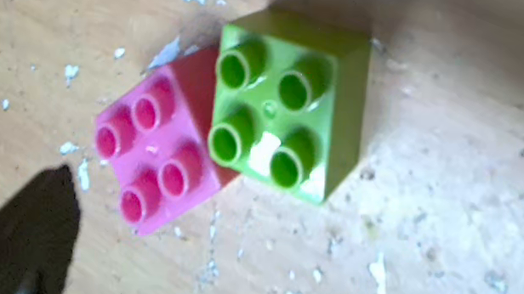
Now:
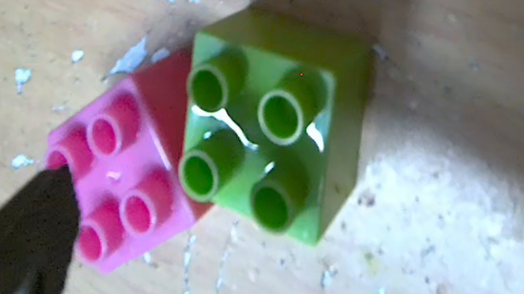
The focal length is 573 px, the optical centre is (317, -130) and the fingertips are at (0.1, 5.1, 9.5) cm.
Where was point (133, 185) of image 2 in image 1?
[169, 155]
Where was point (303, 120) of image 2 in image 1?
[311, 96]
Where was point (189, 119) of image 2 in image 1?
[217, 98]
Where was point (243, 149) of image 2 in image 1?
[262, 121]
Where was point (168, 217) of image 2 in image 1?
[198, 184]
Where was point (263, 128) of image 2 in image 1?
[279, 102]
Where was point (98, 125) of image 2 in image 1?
[140, 104]
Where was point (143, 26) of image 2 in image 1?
[177, 26]
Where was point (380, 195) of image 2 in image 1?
[379, 169]
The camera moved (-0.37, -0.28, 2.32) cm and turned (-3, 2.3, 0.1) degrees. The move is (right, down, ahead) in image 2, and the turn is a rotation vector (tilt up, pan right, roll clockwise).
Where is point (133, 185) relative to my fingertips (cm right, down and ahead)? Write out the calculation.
In image 1: (169, 155)
Lens distortion: small
Without the rotation = (169, 155) rotated by (3, -2.3, -0.1) degrees = (149, 122)
Shift in y = 122 - 185 = -63 px
Pixels from centre = 122 - (-130) = 252 px
Depth = (focal length × move down - pixels from centre × move ahead) / shift = (573 × (-0.28) - 252 × 2.32) / (-63) = (-160.44 - 584.64) / (-63) = -745.08 / (-63) = 11.8 cm
Right of the camera ≈ -3.8 cm
Down from the camera ≈ 6.1 cm
From the fingertips = (right, down, depth) - fingertips = (-3.8, 6.1, 11.8) - (0.1, 5.1, 9.5) = (-3.9, 1.0, 2.3) cm
Would closing now pinch that exact spot? no
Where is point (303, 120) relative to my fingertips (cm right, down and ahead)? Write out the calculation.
In image 1: (311, 96)
Lens distortion: small
Without the rotation = (311, 96) rotated by (3, -2.3, -0.1) degrees = (289, 62)
Shift in y = 62 - 120 = -58 px
Pixels from centre = 62 - (-130) = 192 px
Depth = (focal length × move down - pixels from centre × move ahead) / shift = (573 × (-0.28) - 192 × 2.32) / (-58) = (-160.44 - 445.44) / (-58) = -605.88 / (-58) = 10.4 cm
Right of the camera ≈ -0.3 cm
Down from the camera ≈ 4.2 cm
From the fingertips = (right, down, depth) - fingertips = (-0.3, 4.2, 10.4) - (0.1, 5.1, 9.5) = (-0.4, -0.9, 0.9) cm
Would closing now pinch that exact spot? maybe
